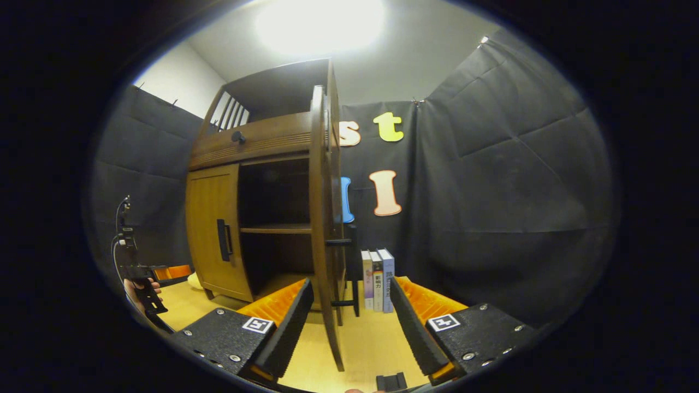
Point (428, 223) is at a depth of 35 in.
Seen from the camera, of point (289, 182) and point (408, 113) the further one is point (408, 113).
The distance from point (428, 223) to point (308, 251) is 25 in.
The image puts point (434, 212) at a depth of 32 in.
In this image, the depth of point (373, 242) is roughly 41 in.
